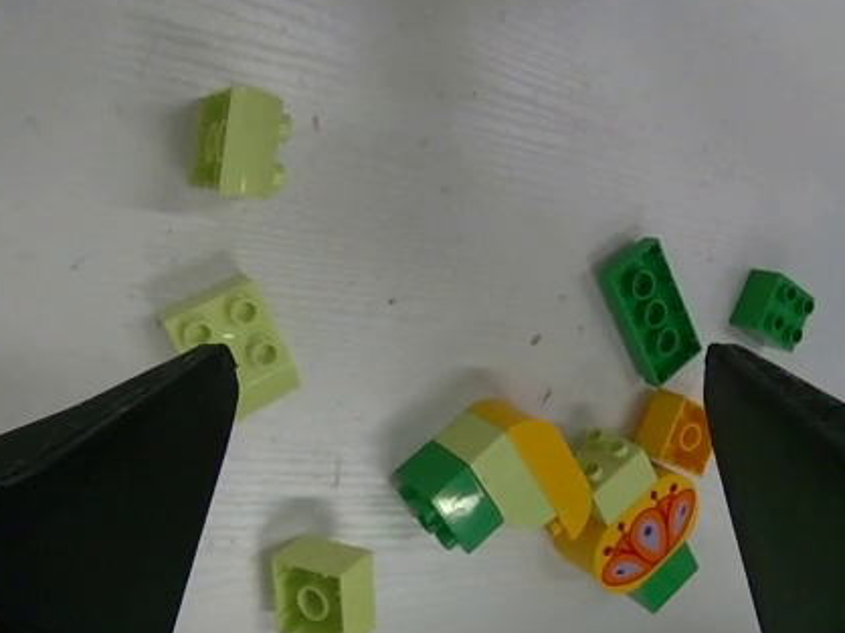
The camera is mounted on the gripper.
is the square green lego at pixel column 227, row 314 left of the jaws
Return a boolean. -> true
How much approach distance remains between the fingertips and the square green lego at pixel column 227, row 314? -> 2.8in.
